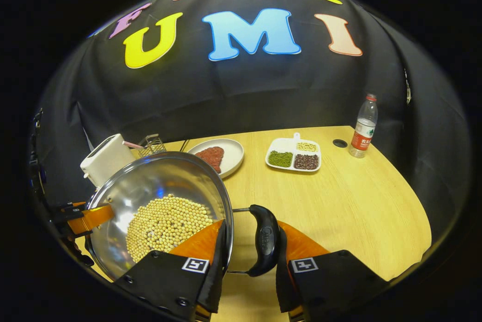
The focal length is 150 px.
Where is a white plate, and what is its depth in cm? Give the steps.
Location: (283, 145)
Endpoints: (268, 148), (321, 155)
Size in pixels = √((321 - 268)² + (155 - 148)²) = 53 px
Physical size ≈ 16.9 cm
Distance from the camera = focal length · physical size / size in pixels = 150 · 16.9 / 53 = 47.8 cm
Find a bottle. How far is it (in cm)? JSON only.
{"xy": [368, 112], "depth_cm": 30.4}
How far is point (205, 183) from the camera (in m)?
0.19
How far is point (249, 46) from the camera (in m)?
0.40
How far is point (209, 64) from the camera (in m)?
0.46
